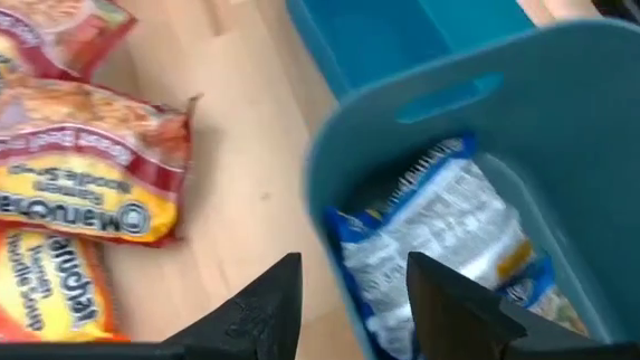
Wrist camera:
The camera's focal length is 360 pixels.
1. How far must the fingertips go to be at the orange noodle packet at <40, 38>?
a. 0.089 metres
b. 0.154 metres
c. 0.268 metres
c
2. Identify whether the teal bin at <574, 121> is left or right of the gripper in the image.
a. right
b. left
a
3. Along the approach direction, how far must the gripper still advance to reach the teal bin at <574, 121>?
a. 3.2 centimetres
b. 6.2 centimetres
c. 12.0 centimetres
c
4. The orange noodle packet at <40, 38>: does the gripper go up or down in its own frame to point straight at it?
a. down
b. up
b
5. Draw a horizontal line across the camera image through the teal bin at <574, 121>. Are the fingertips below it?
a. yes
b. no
a
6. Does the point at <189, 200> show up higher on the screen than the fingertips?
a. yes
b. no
a
